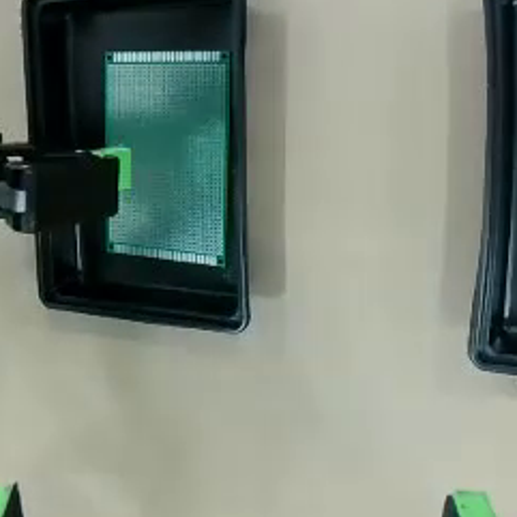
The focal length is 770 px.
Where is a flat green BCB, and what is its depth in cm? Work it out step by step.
Location: (172, 153)
Endpoints: (164, 259), (167, 51)
Size in the image = √((167 − 164)² + (259 − 51)²) = 208 px
Real size ≈ 12.0 cm
Depth = focal length × real size / size in the image = 770 × 12.0 / 208 = 44.4 cm
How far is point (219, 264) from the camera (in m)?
0.433
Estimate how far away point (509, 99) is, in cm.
33.3
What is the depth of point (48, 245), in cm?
45.3
